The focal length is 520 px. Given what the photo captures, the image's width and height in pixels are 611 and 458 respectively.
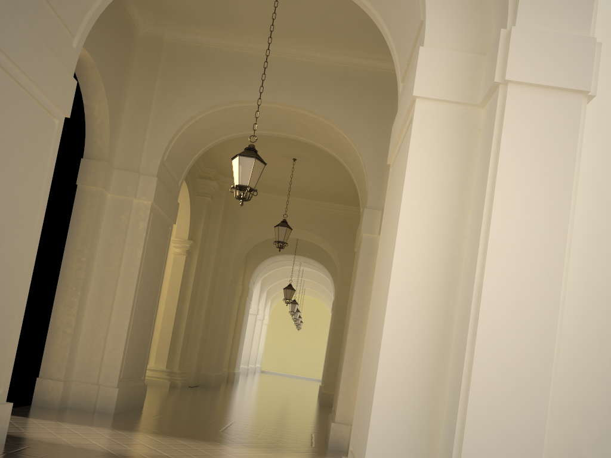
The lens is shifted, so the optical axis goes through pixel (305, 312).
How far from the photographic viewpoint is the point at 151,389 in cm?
1348

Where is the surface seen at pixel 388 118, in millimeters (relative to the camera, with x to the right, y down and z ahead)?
(1409, -3309, 8911)

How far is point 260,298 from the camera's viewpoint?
30.9 m

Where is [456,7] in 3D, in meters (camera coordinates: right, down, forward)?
(1.25, -2.52, 4.31)

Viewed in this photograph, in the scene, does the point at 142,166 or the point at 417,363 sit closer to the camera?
the point at 417,363

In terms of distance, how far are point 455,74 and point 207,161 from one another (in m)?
12.0

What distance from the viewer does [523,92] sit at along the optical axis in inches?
151

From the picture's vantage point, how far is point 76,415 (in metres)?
7.82

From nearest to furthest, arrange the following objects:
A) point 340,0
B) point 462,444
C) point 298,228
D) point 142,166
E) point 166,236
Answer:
1. point 462,444
2. point 340,0
3. point 142,166
4. point 166,236
5. point 298,228

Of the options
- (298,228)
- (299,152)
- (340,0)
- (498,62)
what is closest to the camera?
(498,62)

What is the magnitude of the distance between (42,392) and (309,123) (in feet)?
21.0

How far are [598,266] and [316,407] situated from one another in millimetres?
11094

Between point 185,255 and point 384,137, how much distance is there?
808 cm

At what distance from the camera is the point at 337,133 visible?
363 inches

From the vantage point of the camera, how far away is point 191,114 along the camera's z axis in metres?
8.96

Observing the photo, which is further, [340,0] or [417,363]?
[340,0]

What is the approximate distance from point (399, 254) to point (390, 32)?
2.90 metres

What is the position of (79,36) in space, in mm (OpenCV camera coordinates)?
(-2466, -3018, 5706)

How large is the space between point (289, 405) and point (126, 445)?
904 centimetres

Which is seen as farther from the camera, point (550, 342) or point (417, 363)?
point (417, 363)

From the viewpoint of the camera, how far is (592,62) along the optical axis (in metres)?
3.80

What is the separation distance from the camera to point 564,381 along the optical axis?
17.7 feet

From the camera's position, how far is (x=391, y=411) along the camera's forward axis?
13.2ft
